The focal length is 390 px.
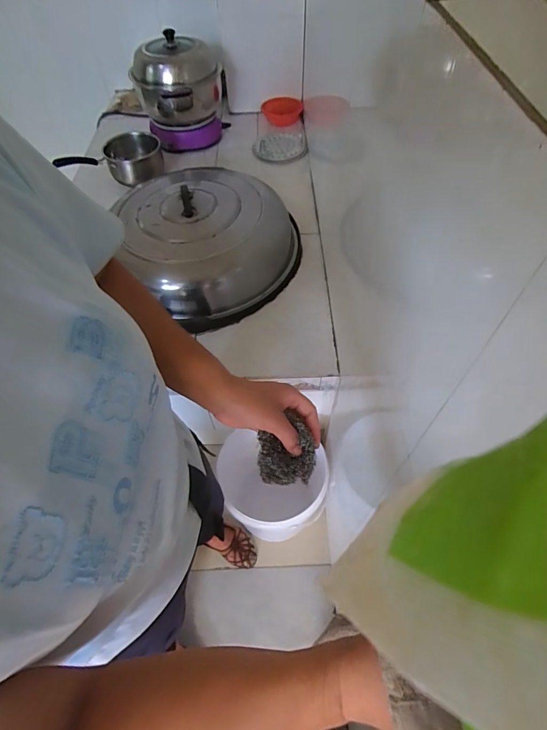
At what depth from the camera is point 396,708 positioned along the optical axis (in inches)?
9.32

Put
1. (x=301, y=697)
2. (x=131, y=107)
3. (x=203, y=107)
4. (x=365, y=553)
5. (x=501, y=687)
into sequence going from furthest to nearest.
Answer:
1. (x=131, y=107)
2. (x=203, y=107)
3. (x=365, y=553)
4. (x=501, y=687)
5. (x=301, y=697)

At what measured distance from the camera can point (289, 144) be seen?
1.387m

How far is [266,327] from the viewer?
98.5 cm

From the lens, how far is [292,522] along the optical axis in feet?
3.146

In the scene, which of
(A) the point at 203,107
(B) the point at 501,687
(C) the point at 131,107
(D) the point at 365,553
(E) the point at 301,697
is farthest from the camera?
(C) the point at 131,107

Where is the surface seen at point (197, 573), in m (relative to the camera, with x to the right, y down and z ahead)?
(-0.233, 0.641, 1.201)

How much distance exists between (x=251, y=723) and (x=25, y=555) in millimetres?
187

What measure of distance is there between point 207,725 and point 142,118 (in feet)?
5.921

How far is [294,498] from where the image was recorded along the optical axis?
1.004 m

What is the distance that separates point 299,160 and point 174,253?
694 millimetres

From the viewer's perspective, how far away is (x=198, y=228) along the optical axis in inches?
37.55

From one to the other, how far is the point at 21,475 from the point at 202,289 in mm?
803

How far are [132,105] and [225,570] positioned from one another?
5.703ft

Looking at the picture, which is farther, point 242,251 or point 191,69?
point 191,69

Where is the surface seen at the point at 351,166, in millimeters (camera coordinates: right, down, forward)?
(272, -695, 1364)

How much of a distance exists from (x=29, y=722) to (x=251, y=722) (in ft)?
0.443

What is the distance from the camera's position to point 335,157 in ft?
4.465

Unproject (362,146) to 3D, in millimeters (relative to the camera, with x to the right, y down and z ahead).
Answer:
(312, -765, 1366)

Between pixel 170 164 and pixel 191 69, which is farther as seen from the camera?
pixel 170 164

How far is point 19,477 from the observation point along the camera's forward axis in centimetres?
20.6

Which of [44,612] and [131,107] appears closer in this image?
[44,612]

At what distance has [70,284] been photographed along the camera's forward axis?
0.819ft
